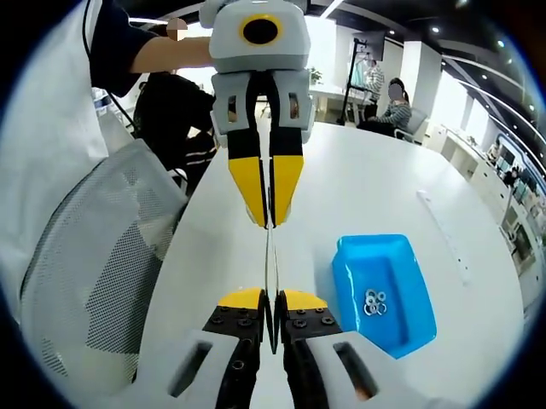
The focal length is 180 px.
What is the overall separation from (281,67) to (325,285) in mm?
253

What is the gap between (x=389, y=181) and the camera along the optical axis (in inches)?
16.25

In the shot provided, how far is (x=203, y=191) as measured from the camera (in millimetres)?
352

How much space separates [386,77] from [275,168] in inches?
171.07

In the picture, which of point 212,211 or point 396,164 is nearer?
point 212,211

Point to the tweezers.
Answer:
(270, 250)

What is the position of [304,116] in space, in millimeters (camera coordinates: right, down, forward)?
(22, -67, 118)

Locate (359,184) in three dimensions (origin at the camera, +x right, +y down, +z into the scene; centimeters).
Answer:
(20.3, -5.7, 39.4)

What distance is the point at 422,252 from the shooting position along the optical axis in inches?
10.00

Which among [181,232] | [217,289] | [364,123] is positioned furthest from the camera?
[364,123]

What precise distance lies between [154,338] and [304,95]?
0.312m

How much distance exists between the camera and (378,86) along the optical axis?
1633mm

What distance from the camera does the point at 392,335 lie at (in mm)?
158

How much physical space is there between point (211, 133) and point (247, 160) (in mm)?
931

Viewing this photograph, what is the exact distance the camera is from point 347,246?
0.221 m

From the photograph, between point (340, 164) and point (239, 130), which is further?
point (340, 164)

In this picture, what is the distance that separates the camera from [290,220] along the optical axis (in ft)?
1.005

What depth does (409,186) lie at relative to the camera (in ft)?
1.341
